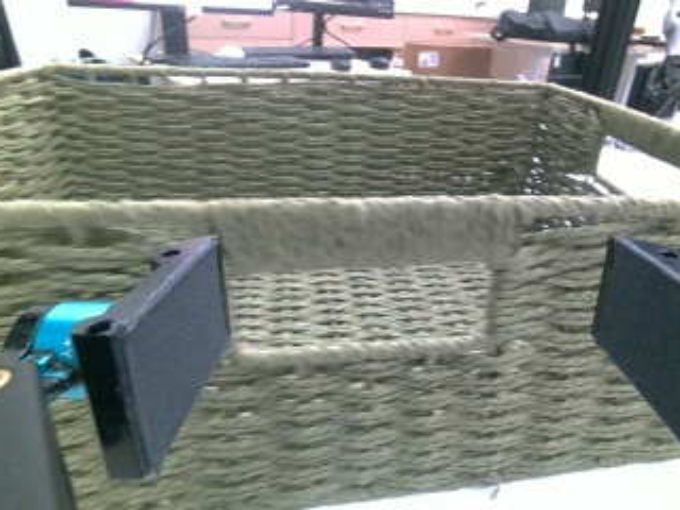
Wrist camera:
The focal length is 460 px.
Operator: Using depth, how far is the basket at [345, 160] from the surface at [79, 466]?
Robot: About 26.6 cm, straight-line.
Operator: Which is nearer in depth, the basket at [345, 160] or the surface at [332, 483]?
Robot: The nearer one is the surface at [332, 483].
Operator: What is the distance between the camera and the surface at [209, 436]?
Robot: 16.8 cm or so.
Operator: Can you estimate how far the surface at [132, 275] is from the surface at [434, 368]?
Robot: Just about 10.5 cm.
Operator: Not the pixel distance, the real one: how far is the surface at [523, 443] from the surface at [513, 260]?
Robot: Close to 8.6 cm.
